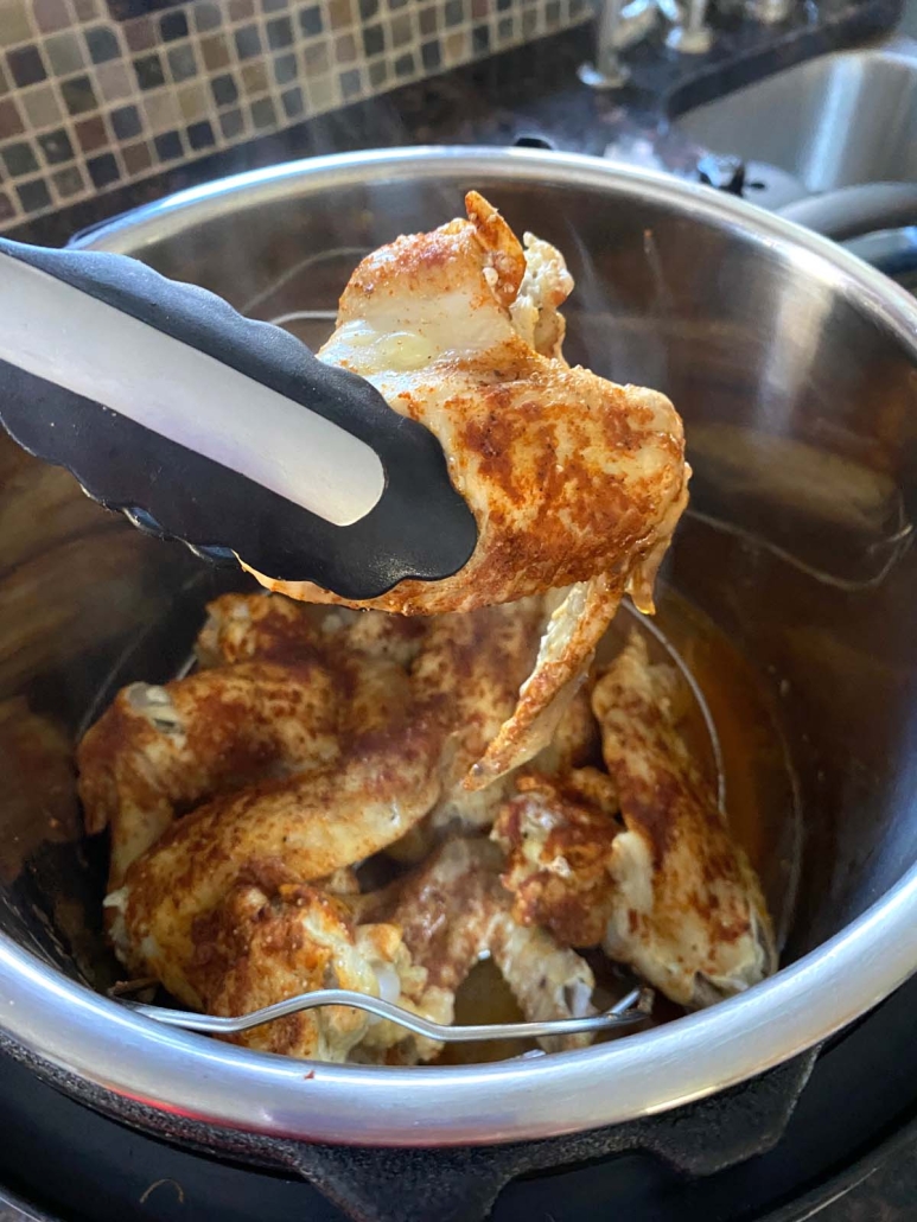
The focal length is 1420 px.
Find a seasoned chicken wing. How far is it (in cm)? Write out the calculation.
Pixel: (515, 446)
Opposite edges: (441, 231), (588, 661)
Size in pixels = √((588 − 441)² + (661 − 231)²) = 454 px
True size ≈ 10.0 cm
Distance = focal length × true size / size in pixels = 1420 × 10.0 / 454 = 31.3 cm
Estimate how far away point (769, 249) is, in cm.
41.6
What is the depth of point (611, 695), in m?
0.431
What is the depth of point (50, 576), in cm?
43.0
